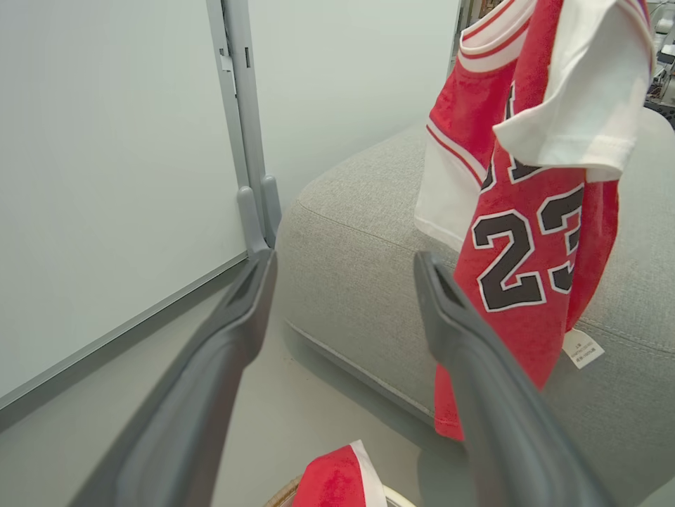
how far is the point at <5, 341> from the point at <382, 110> in real life
My estimate is 1039 millimetres.
Give me the range from the camera to the point at <271, 167>.
It's 812 millimetres away.
How far away from the viewer does the point at <382, 110> sit?
Approximately 1063 millimetres.
Does the point at <294, 231> lie beyond 260 millimetres of the camera? (yes/no)
Yes.
Distance, the point at <614, 34> to the point at <294, 231>?
I'd say 408 millimetres.
